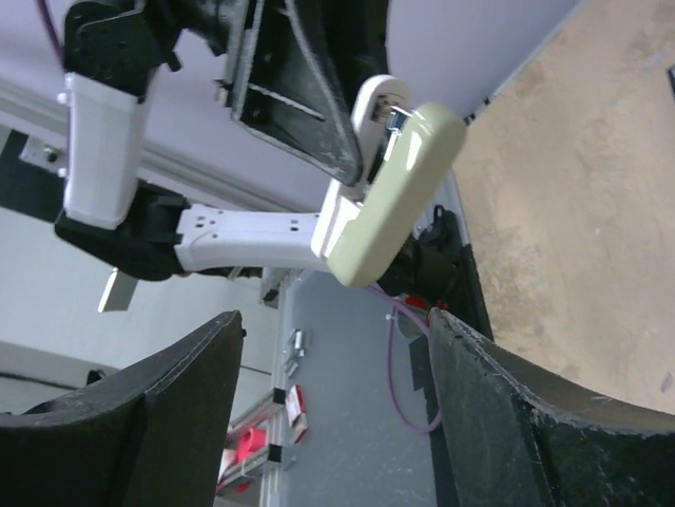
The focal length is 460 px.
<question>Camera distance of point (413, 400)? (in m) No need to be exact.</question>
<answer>0.55 meters.</answer>
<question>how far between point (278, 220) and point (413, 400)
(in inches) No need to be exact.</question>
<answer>11 inches.</answer>
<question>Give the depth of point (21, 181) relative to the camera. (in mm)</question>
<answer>1088 millimeters.</answer>
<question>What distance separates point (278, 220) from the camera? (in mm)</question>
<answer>508 millimeters.</answer>
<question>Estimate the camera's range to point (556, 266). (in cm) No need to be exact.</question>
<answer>45 centimeters.</answer>
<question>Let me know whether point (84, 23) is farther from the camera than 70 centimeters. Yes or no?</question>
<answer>No.</answer>
